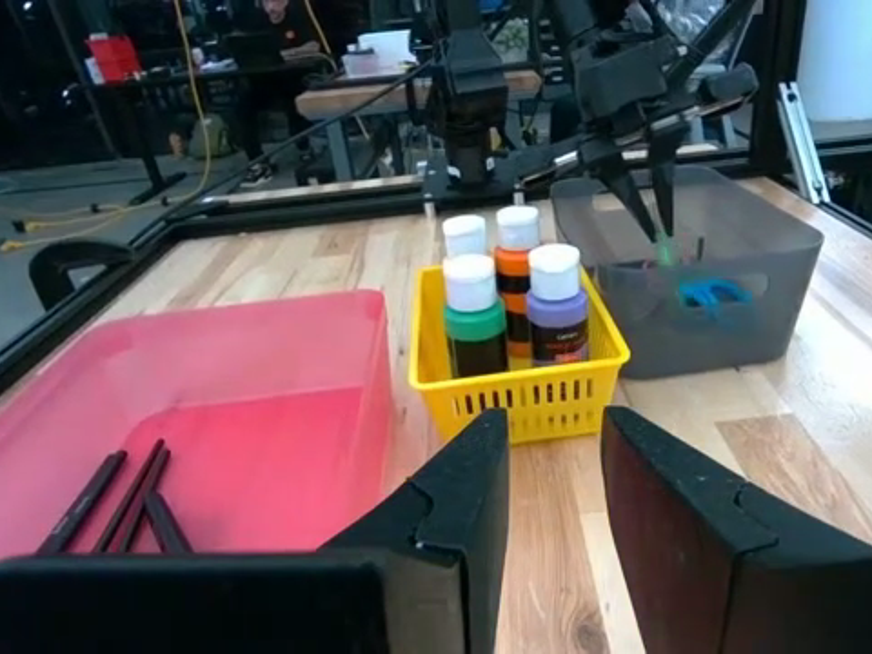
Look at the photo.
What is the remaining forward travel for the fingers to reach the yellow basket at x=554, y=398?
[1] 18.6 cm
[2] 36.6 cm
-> 1
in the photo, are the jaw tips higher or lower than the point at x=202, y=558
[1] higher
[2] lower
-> 1
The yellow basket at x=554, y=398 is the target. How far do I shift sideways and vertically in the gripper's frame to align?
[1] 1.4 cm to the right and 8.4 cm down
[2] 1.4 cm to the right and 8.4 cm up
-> 1
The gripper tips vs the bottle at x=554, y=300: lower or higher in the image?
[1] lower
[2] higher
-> 1
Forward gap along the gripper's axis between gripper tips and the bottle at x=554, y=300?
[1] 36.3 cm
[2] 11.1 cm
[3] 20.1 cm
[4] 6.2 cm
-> 3
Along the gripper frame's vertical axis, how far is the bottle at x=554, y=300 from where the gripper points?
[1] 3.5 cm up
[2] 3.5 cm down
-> 2
